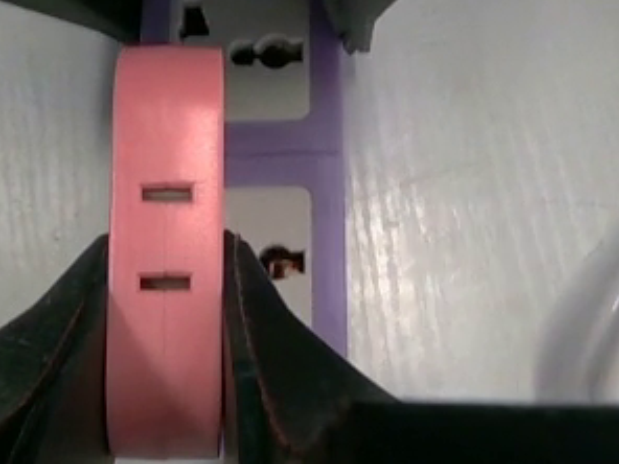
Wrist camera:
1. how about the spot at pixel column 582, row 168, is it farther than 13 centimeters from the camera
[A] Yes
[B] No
A
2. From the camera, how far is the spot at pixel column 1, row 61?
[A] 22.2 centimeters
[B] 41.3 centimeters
A
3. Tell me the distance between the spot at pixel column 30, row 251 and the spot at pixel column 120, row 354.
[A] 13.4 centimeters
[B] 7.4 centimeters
A
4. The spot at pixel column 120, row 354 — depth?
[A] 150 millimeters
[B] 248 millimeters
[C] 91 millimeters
C
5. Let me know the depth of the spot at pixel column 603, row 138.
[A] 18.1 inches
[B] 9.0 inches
B
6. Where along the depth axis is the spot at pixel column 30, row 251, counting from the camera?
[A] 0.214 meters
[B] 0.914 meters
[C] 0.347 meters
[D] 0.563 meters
A
